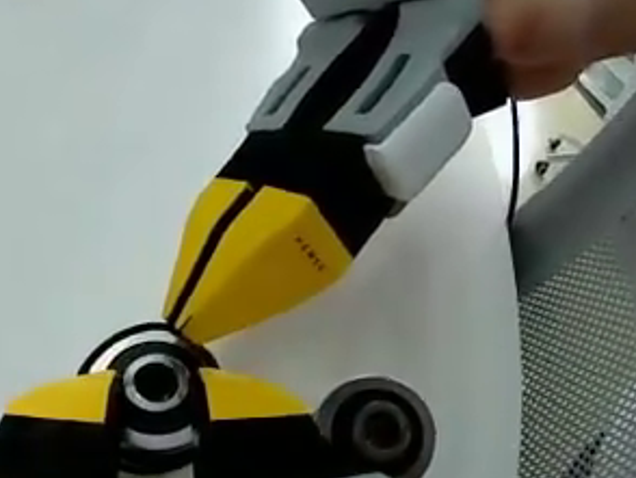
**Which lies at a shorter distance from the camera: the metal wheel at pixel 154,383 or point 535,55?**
The metal wheel at pixel 154,383 is the nearer one.

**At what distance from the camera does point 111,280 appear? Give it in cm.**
Its depth is about 16.5 cm.

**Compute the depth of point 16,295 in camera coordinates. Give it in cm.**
About 14.7 cm.

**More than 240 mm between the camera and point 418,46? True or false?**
False

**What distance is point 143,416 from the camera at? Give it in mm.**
That's 113 mm.

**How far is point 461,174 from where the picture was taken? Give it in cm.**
That's 27.8 cm.

